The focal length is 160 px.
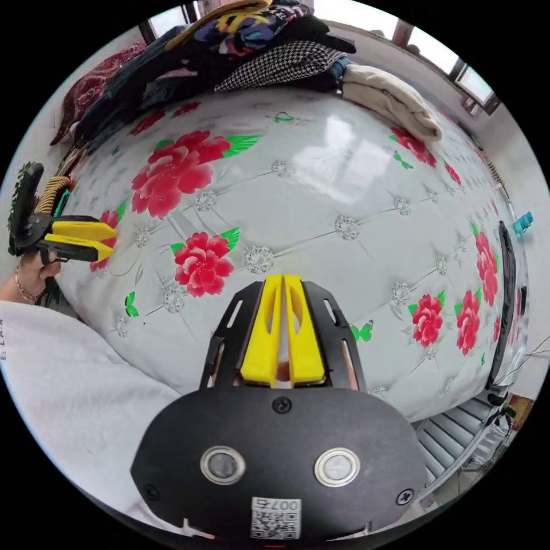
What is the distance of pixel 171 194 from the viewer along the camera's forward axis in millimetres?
120

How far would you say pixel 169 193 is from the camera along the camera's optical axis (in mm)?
120

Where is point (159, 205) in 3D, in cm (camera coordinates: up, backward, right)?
(6.8, -11.8, -10.6)

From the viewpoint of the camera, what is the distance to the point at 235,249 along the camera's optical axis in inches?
4.32

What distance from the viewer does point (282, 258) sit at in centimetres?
10.7

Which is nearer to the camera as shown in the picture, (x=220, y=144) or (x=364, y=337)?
(x=364, y=337)

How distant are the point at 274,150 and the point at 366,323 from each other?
9.01 inches

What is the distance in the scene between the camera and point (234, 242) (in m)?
0.109

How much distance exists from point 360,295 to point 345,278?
0.016 m

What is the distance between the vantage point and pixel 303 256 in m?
0.107

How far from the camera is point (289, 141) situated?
0.582 feet

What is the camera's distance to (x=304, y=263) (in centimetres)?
10.6

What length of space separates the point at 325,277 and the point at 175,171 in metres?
0.173

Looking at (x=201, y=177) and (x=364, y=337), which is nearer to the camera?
(x=364, y=337)

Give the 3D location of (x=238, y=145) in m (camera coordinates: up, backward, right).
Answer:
(0.129, -0.122, -0.035)

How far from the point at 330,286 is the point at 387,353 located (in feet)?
0.228

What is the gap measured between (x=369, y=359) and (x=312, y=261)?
83 millimetres

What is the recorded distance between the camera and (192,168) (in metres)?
0.121

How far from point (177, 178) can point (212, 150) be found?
45 mm

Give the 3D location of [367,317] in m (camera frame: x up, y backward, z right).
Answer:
(-0.027, -0.099, 0.066)
